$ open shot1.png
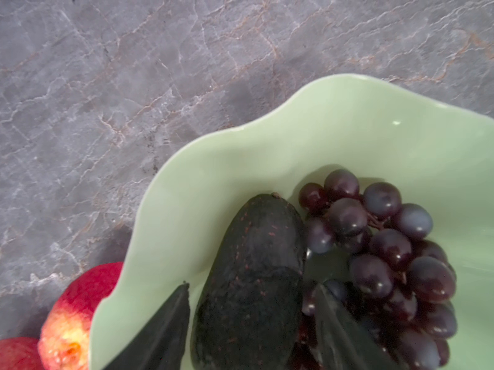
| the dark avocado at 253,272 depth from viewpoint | 91 millimeters |
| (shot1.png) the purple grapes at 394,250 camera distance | 99 millimeters |
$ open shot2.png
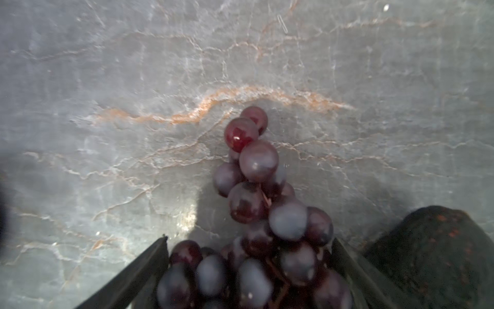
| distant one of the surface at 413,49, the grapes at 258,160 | the surface at 413,49 |
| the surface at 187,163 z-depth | 119 millimeters |
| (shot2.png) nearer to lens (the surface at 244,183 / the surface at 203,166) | the surface at 244,183 |
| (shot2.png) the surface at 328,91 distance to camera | 114 millimeters |
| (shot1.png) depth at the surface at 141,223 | 80 millimeters |
